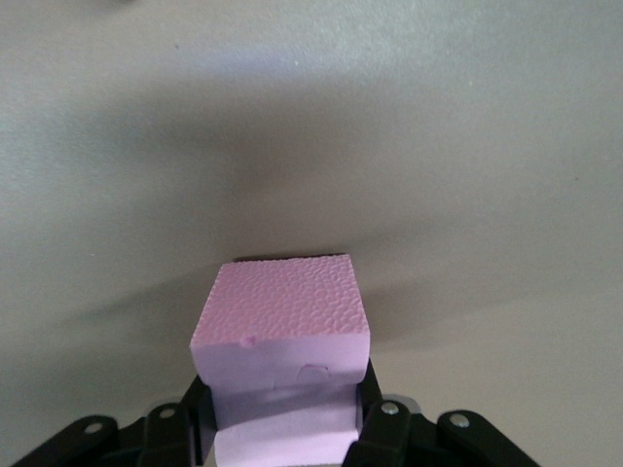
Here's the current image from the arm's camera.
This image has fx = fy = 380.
In this picture, how far from the camera is point <153, 235> in metres? Format: JSON
=> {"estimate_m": 0.173}
Which object has the greater depth, point <386, 80> or point <145, 377>? Format: JSON
=> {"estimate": "point <145, 377>"}
How far off is point <386, 80> from point <491, 195> in metres? Format: JSON
=> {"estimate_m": 0.070}
Does point <63, 440> fall at a range of less than 0.2 metres from the camera? Format: JSON
=> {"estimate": true}
Say which is nearer to the lens: point <436, 33> or point <491, 195>. Format: JSON
=> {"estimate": "point <436, 33>"}
please estimate depth for point <481, 22>
Use metres. Format: JSON
=> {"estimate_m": 0.142}
